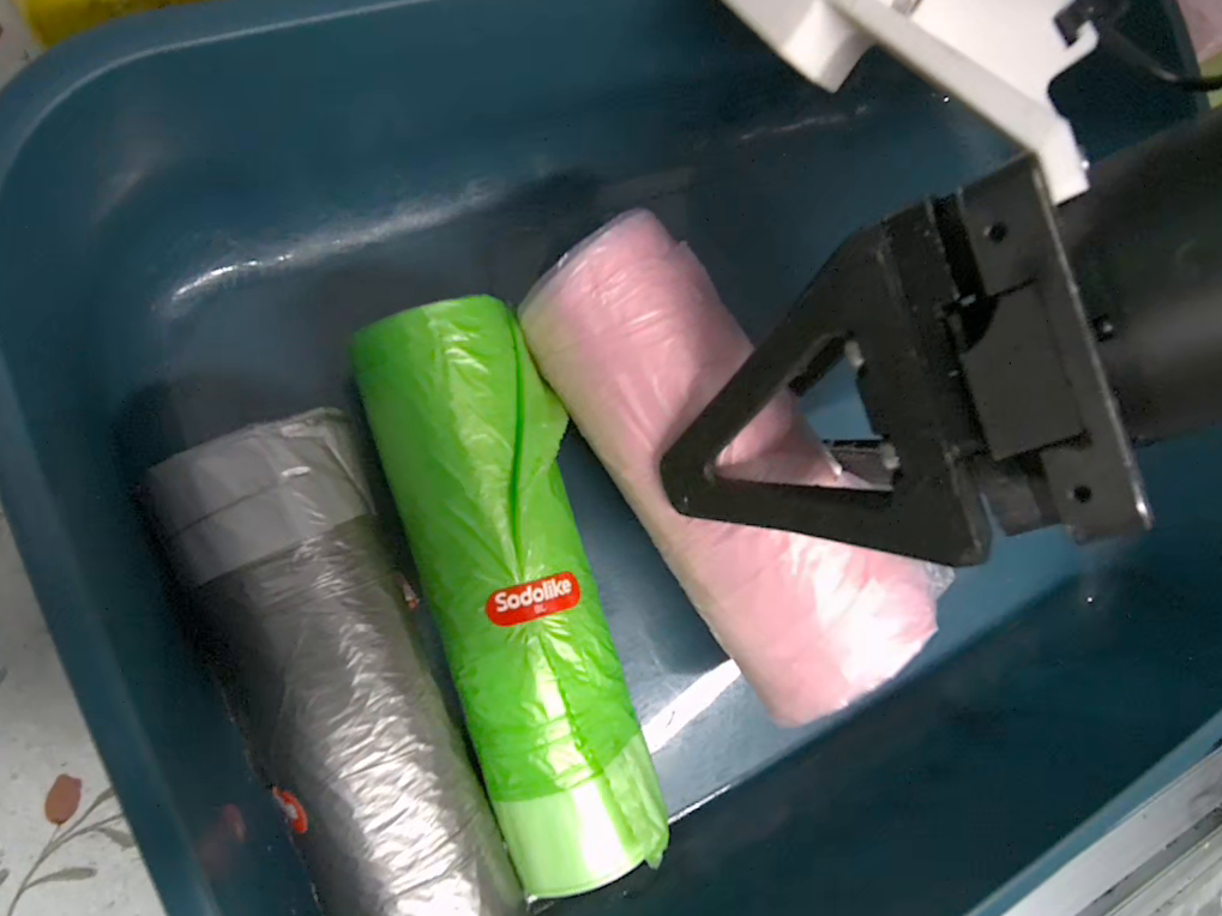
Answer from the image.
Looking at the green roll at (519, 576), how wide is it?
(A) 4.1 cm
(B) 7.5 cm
A
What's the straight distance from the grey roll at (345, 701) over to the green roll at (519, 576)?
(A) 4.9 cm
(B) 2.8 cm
A
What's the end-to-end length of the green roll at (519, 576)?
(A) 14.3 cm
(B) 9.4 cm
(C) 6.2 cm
A
